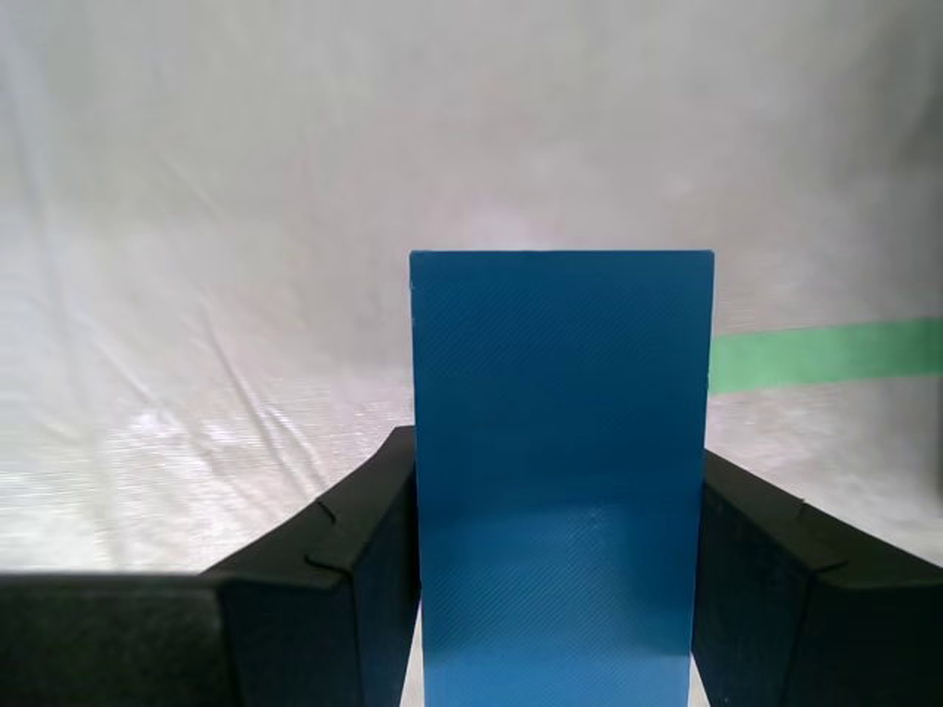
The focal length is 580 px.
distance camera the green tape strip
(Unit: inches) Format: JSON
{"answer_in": 7}
